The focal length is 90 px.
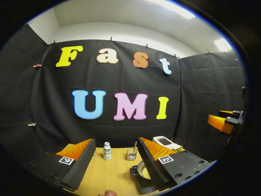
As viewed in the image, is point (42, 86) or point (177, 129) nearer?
point (42, 86)

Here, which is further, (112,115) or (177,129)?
(177,129)

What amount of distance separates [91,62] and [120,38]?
0.606m

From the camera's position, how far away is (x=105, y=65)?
827 millimetres

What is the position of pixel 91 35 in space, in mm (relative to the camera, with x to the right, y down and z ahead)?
(-461, -970, 814)

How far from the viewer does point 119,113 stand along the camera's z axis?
2.762 feet

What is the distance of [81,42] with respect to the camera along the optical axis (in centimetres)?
74.9

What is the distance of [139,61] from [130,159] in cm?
111.9

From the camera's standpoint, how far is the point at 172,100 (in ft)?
3.484

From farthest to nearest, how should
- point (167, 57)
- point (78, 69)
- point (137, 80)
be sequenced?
point (167, 57) > point (137, 80) > point (78, 69)

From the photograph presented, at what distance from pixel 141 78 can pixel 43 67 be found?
114.3 centimetres

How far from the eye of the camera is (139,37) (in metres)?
1.024

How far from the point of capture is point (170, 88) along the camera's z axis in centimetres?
106.5

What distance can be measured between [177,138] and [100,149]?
1.025 meters

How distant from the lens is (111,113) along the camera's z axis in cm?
81.9

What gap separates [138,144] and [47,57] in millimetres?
1250

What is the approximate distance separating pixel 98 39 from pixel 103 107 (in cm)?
98.9

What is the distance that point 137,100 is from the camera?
907mm

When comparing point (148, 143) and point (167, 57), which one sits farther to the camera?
point (167, 57)

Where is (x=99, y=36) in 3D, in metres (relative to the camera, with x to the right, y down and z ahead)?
(-0.359, -0.956, 0.846)

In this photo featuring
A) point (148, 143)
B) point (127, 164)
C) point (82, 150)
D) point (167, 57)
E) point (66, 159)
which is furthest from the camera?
point (167, 57)

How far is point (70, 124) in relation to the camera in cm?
67.1

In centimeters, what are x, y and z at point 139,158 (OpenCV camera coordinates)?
(10.6, 57.0, 56.9)
